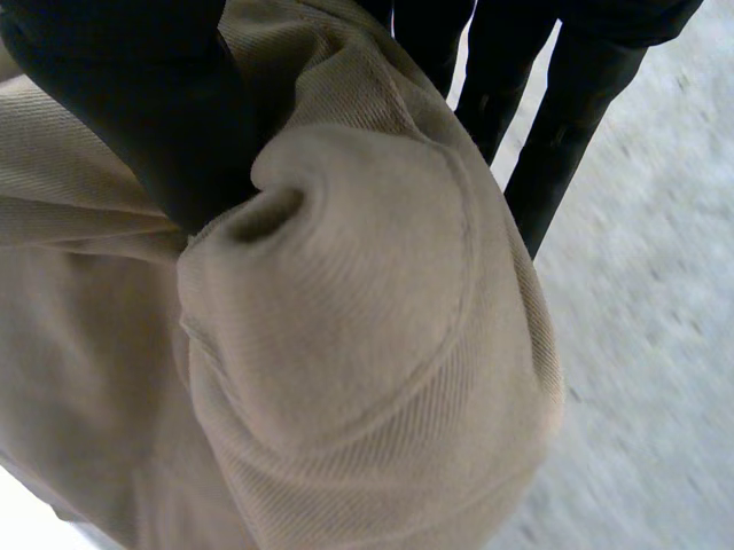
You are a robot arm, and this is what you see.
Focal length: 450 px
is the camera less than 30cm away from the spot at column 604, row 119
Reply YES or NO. NO
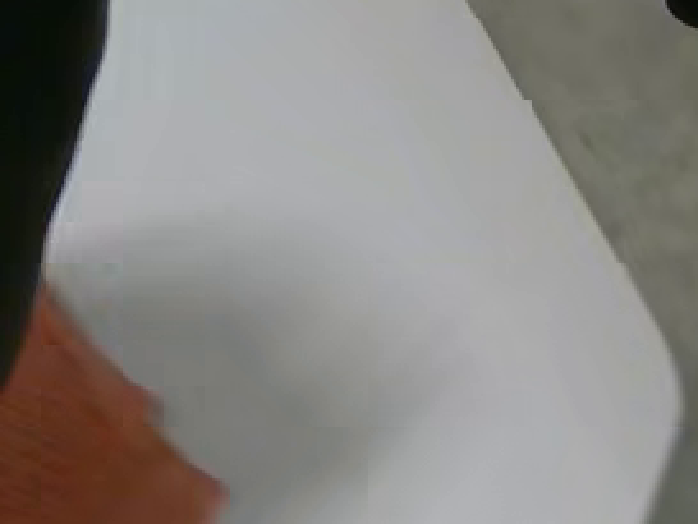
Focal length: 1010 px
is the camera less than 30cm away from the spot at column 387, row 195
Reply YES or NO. NO
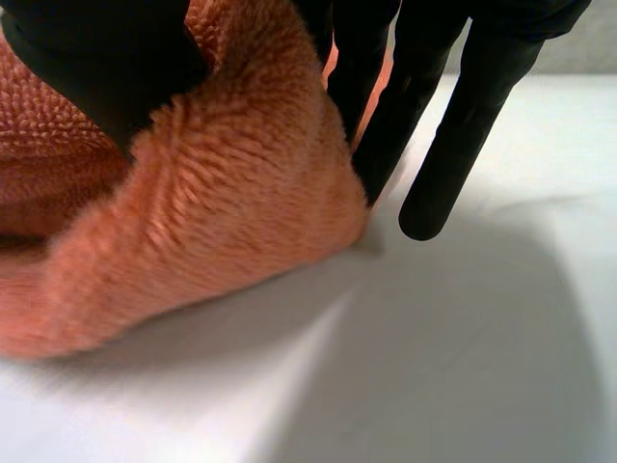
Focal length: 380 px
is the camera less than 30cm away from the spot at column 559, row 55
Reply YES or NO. NO
